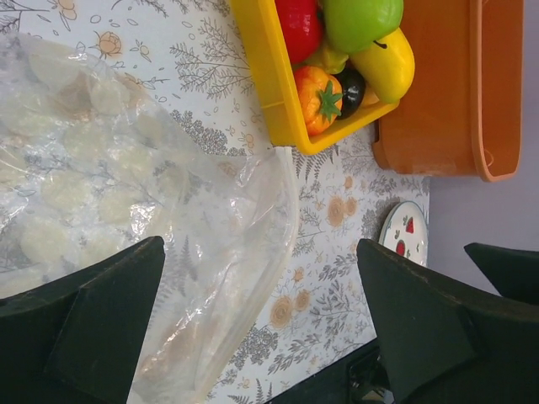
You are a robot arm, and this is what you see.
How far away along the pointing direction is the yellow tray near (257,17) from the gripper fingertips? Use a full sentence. Projected onto the approach axis, the distance from the fingertips to the yellow tray near (257,17) comes to 0.272 m.
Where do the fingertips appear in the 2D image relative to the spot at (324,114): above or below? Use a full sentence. In the 2D image, the fingertips are below the spot at (324,114).
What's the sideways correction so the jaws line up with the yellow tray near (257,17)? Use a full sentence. To line the gripper up with the yellow tray near (257,17), it needs to move 0.006 m to the left.
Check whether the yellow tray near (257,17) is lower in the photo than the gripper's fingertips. No.
